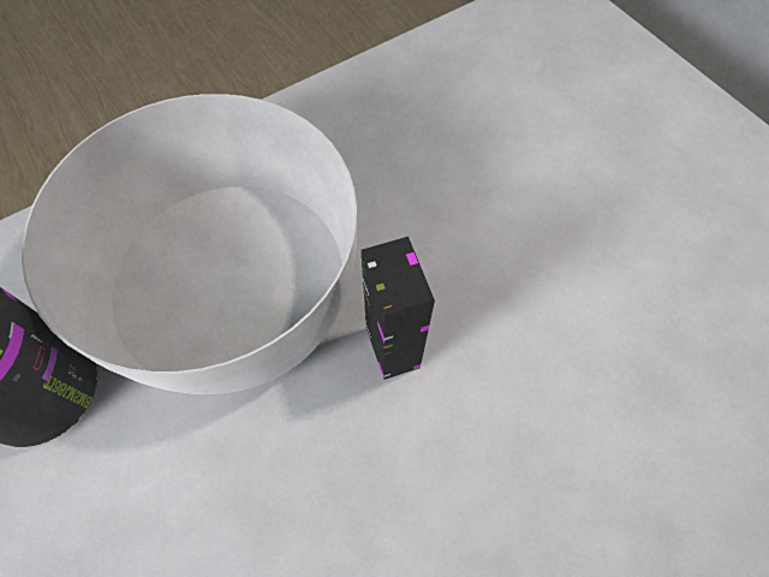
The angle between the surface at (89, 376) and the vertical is 0°.
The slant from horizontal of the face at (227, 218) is 0°.
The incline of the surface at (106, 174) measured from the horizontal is 85°.
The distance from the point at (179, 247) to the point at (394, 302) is 209 mm.
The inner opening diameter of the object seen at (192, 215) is 186 mm.
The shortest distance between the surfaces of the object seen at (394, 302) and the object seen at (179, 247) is 10 mm.
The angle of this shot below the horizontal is 64°.
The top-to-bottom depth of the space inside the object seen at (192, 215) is 82 mm.
